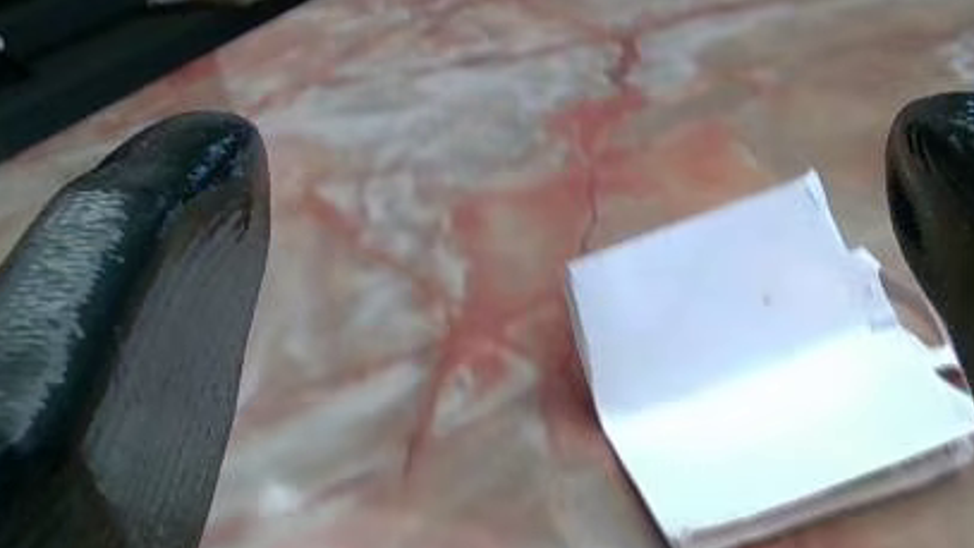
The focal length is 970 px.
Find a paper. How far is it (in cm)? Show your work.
Position in the image: (752, 364)
Endpoints: (711, 210), (824, 516)
Apparent size = √((824 − 711)² + (516 − 210)²) = 326 px
Physical size ≈ 9.2 cm
Depth = focal length × physical size / apparent size = 970 × 9.2 / 326 = 27.4 cm
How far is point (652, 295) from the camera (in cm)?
28.4
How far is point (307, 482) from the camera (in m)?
0.282
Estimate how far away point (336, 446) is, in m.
0.294
